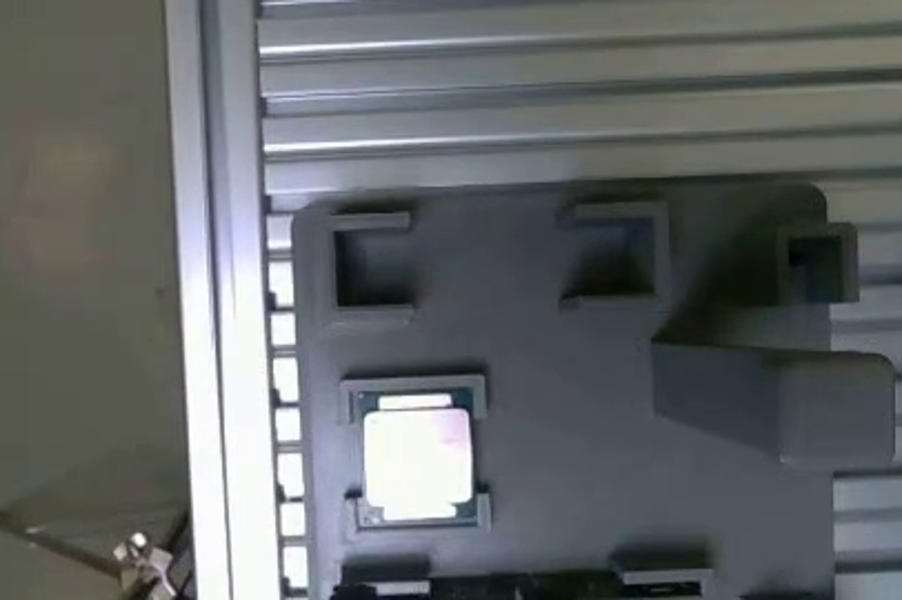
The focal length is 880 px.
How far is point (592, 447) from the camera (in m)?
0.351
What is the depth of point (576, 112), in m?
0.351
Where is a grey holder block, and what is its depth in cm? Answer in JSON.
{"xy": [814, 410], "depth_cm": 21.5}
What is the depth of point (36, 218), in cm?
122.2
